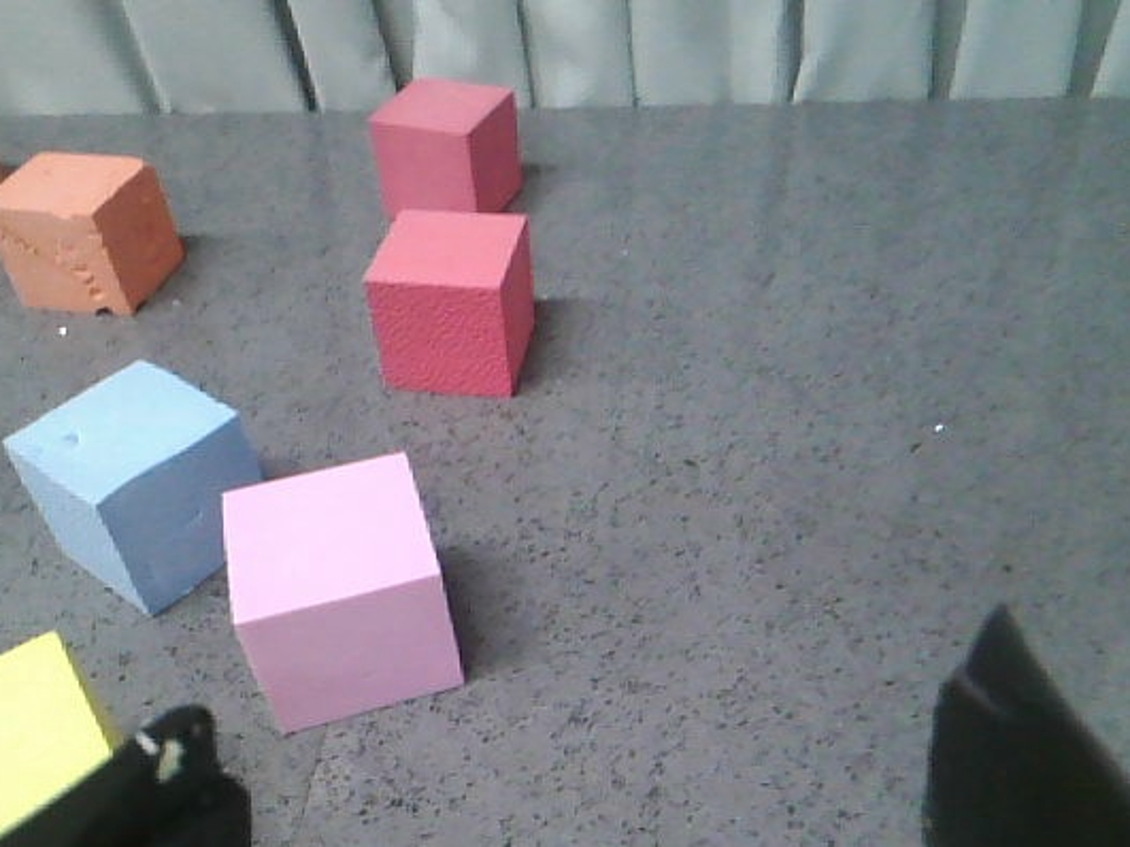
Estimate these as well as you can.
Starting at the blue block located at x=126, y=469 in the picture, which horizontal direction leads toward the pink cube located at x=335, y=573, left or right? -> right
If the pink cube located at x=335, y=573's image x-coordinate (increasing rightward) were mistakenly reported using the blue block located at x=126, y=469's, would the value be too large or too small? -> too small
